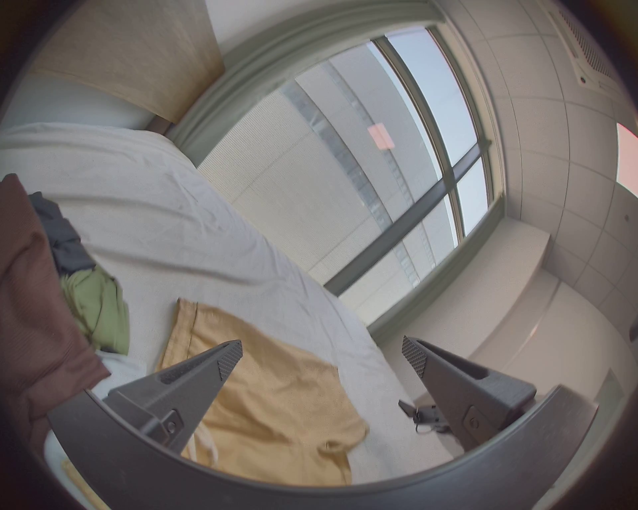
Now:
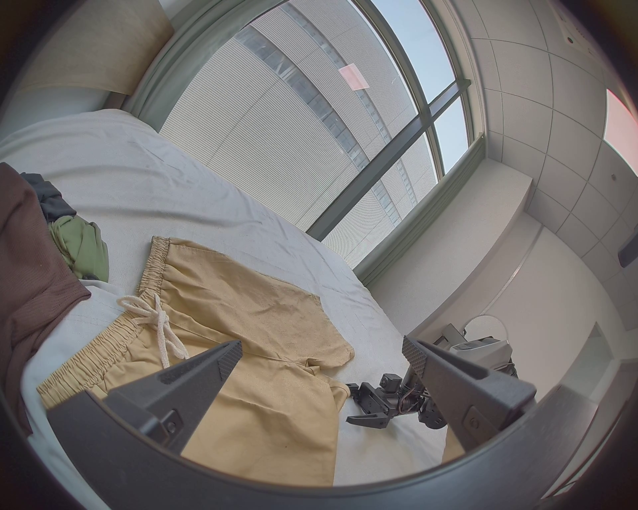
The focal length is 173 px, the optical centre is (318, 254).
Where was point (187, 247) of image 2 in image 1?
[214, 314]
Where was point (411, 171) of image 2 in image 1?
[431, 232]
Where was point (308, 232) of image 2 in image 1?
[326, 287]
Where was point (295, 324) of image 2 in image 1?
[313, 402]
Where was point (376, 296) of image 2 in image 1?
[389, 357]
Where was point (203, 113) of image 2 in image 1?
[242, 158]
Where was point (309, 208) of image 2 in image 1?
[330, 263]
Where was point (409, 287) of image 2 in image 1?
hidden
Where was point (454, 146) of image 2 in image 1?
[474, 206]
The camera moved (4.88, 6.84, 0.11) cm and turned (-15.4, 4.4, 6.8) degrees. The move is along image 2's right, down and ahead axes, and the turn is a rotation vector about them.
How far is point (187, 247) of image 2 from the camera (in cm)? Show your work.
Same point in image 1: (214, 314)
Lens distortion: too large to triangulate
Depth by eye ≈ 27.3 cm
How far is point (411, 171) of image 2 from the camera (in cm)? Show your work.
Same point in image 1: (431, 232)
Lens distortion: too large to triangulate
Depth by eye ≈ 158.3 cm
